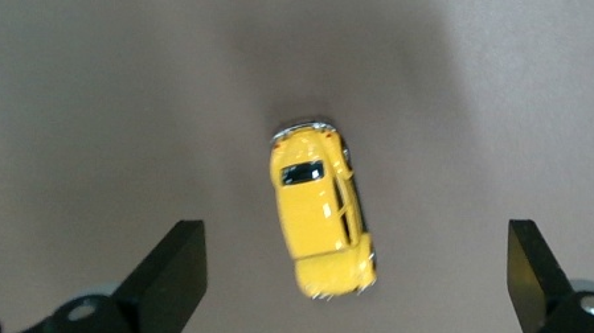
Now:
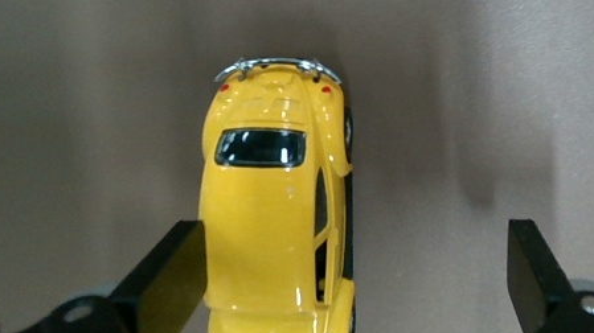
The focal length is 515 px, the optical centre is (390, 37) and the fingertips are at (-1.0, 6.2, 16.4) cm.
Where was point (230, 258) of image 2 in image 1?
[298, 231]
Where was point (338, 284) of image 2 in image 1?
[359, 235]
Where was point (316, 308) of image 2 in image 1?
[349, 248]
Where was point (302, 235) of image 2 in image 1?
[332, 213]
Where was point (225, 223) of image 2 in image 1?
[292, 214]
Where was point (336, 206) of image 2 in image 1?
[348, 194]
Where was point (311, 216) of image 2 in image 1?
[335, 202]
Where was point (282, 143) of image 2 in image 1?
[311, 168]
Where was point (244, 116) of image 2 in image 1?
[289, 159]
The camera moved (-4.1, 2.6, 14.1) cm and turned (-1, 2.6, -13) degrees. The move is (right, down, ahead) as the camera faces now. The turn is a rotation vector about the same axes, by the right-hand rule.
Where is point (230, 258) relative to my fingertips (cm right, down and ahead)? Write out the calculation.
Match in image 1: (298, 231)
Lens distortion: small
Without the rotation = (298, 231) rotated by (1, -2.6, 13) degrees = (234, 195)
Shift in y = 195 - 258 = -63 px
Pixels from centre = 195 - 37 = 158 px
Depth = (focal length · move down - pixels from centre · move ahead) / shift = (515 · 2.6 - 158 · 14.1) / (-63) = (1339 - 2227.8) / (-63) = -888.8 / (-63) = 14.1 cm
Right of the camera = (x - centre x) · depth / focal length = (230 - 390) · 14.1 / 515 = -4.4 cm
Down from the camera = (y - centre y) · depth / focal length = (258 - 37) · 14.1 / 515 = 6.1 cm
From the fingertips = (right, down, depth) - fingertips = (-4.4, 6.1, 14.1) - (-1.0, 6.2, 16.4) = (-3.4, -0.1, -2.3) cm
Between the fingers? maybe
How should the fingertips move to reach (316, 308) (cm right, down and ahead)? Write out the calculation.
Match in image 1: (349, 248)
Lens distortion: small
Without the rotation = (349, 248) rotated by (1, -2.6, 13) degrees = (280, 222)
Shift in y = 222 - 308 = -86 px
Pixels from centre = 222 - 37 = 185 px
Depth = (focal length · move down - pixels from centre · move ahead) / shift = (515 · 2.6 - 185 · 14.1) / (-86) = (1339 - 2608.5) / (-86) = -1269.5 / (-86) = 14.8 cm
Right of the camera = (x - centre x) · depth / focal length = (316 - 390) · 14.8 / 515 = -2.1 cm
Down from the camera = (y - centre y) · depth / focal length = (308 - 37) · 14.8 / 515 = 7.8 cm
From the fingertips = (right, down, depth) - fingertips = (-2.1, 7.8, 14.8) - (-1.0, 6.2, 16.4) = (-1.1, 1.6, -1.6) cm
Between the fingers? maybe
